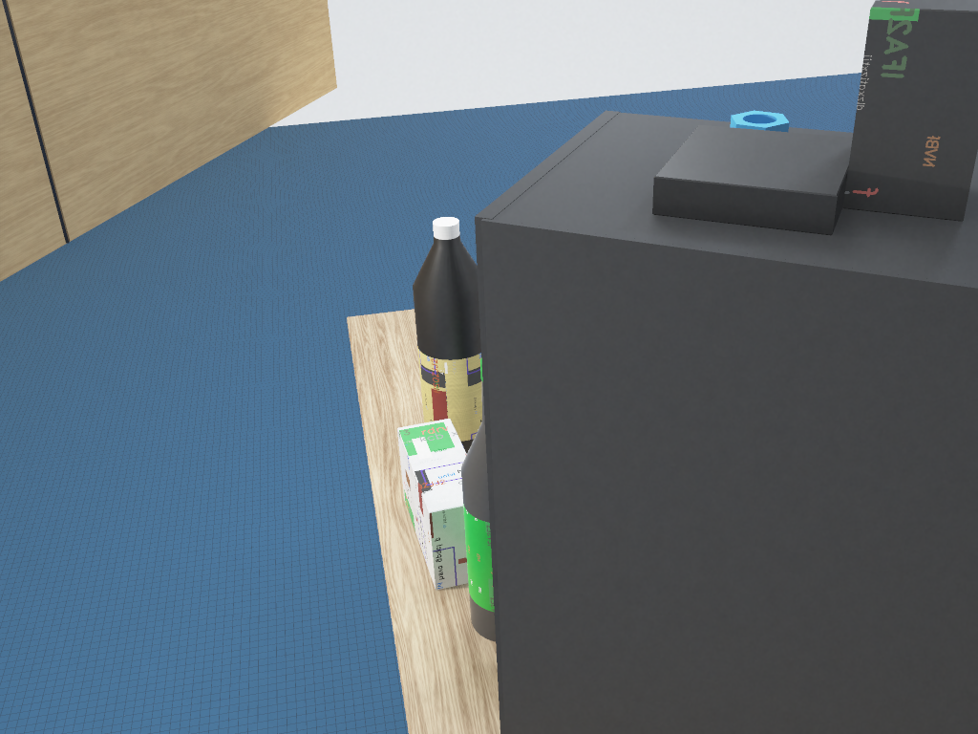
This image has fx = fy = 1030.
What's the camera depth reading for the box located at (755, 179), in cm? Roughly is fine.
63 cm.
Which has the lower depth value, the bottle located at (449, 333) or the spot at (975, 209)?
The spot at (975, 209).
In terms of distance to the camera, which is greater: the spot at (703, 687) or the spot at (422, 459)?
The spot at (422, 459).
